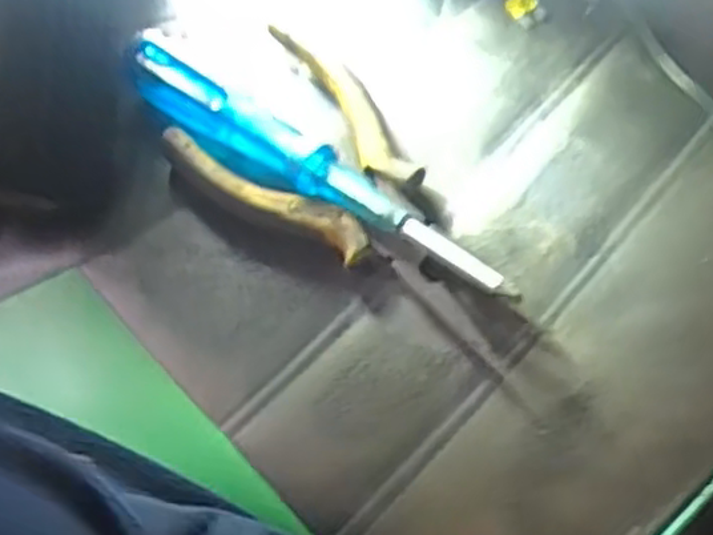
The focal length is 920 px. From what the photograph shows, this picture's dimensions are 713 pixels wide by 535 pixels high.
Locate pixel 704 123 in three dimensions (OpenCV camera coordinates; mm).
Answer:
(141, -58, 364)

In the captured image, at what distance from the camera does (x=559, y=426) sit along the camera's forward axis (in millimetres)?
334

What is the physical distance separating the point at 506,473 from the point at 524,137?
0.13m

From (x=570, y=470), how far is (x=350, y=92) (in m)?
0.17

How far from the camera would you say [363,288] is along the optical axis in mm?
358

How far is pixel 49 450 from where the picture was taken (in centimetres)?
26.5

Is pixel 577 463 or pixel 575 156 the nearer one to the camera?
pixel 577 463

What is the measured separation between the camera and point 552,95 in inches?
14.94

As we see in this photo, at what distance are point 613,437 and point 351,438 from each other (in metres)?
0.10

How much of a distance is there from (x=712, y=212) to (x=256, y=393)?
0.627 ft

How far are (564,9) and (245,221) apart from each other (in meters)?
0.17

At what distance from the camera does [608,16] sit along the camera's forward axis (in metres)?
0.39

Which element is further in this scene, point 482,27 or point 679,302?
point 482,27

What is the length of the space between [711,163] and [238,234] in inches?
7.51

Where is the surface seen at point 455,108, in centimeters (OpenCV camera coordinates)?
(4.2, -6.8, 39.0)

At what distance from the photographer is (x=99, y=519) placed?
255 mm

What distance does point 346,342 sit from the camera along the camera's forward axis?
0.35m

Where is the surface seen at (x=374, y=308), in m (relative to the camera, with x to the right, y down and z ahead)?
(0.007, 0.016, 0.358)

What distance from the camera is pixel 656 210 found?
35.6cm

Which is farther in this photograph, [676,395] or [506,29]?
[506,29]

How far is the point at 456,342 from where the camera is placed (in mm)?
344
